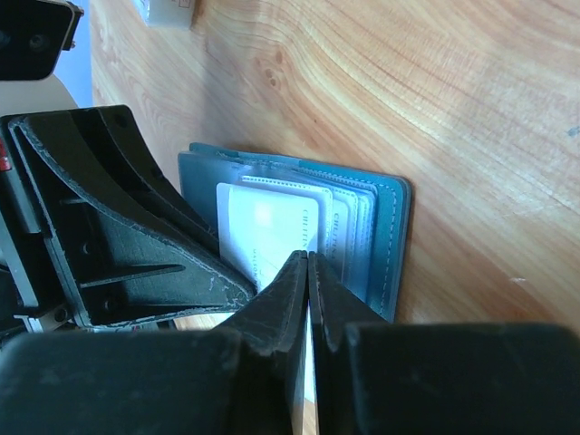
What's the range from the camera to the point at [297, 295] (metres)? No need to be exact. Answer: 0.10
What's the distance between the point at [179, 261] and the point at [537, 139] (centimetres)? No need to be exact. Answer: 15
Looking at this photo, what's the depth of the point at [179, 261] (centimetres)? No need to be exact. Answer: 18
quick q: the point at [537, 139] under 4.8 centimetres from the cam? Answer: no
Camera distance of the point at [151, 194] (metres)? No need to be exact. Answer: 0.19
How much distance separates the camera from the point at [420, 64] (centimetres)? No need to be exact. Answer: 11
